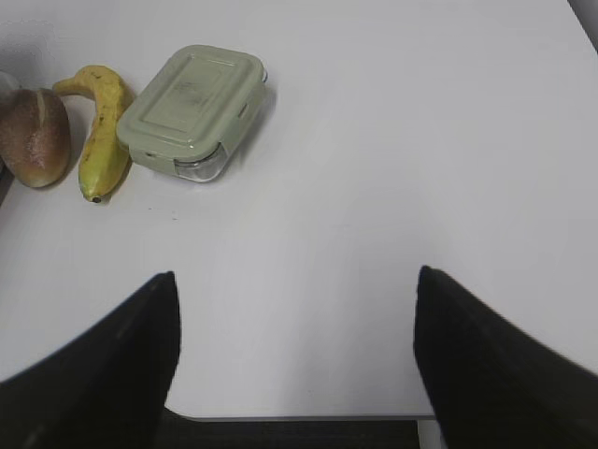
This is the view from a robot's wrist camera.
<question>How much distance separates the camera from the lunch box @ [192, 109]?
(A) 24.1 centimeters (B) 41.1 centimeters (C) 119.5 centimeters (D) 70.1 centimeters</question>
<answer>B</answer>
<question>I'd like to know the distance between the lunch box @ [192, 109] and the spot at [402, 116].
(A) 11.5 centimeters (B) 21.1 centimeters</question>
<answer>B</answer>
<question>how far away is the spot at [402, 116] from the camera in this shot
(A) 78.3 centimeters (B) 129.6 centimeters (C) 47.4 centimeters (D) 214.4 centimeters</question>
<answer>C</answer>
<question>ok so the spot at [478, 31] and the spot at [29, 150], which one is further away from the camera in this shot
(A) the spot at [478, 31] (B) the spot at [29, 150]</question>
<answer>A</answer>
